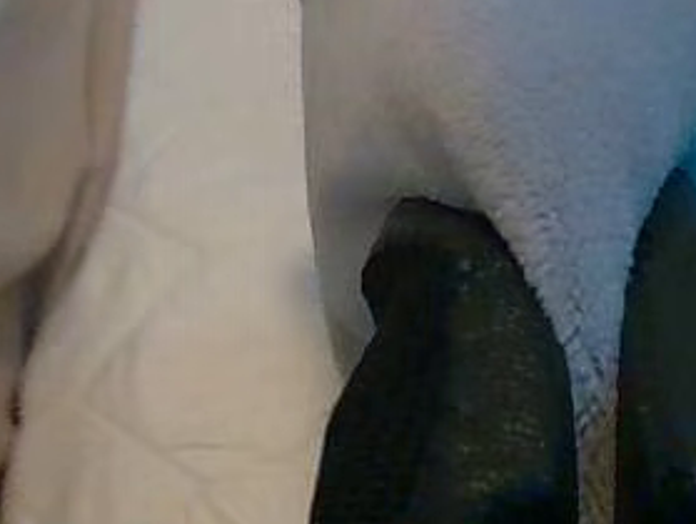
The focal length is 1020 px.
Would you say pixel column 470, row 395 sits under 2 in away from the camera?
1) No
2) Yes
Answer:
1
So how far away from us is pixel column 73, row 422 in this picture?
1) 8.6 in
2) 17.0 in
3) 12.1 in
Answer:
2
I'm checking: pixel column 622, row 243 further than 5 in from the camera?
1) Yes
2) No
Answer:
2
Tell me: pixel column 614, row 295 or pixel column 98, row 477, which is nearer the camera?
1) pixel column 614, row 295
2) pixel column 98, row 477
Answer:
1
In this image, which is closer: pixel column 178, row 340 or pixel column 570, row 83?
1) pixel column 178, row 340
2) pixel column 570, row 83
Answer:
2
